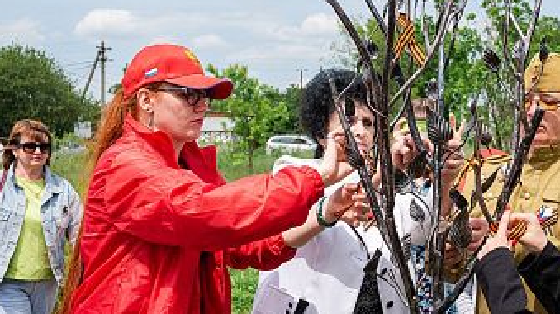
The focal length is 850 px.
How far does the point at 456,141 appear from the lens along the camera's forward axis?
1893mm

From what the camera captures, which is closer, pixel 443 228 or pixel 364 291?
pixel 443 228

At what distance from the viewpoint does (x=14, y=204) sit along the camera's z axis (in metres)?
5.00

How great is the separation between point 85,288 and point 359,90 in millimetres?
1012

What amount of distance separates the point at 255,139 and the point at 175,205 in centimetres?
1659

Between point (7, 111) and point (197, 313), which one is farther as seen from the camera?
point (7, 111)

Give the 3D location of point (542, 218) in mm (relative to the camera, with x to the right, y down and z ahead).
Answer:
(650, 154, 2065)

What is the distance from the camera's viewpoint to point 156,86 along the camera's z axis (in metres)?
2.47

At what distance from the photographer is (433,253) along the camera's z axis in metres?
1.71

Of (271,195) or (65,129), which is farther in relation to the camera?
(65,129)

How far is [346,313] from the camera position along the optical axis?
2.58 metres

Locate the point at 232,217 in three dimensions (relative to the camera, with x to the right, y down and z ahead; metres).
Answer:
(-0.11, 0.14, 2.06)

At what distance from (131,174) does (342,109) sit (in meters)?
0.71

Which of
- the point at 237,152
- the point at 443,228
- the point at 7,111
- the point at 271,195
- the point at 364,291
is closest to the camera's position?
the point at 443,228

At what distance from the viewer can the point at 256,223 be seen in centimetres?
205

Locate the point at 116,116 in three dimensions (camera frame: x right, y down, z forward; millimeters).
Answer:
(-476, -120, 2540)

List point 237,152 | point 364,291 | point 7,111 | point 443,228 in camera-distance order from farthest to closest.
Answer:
point 7,111
point 237,152
point 364,291
point 443,228

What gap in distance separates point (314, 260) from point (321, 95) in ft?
1.82

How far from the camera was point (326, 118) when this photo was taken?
9.39 feet

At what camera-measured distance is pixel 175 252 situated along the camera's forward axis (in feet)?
7.67

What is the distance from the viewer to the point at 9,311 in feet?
15.8

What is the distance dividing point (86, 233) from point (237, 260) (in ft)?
1.72

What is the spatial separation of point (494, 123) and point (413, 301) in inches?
27.9
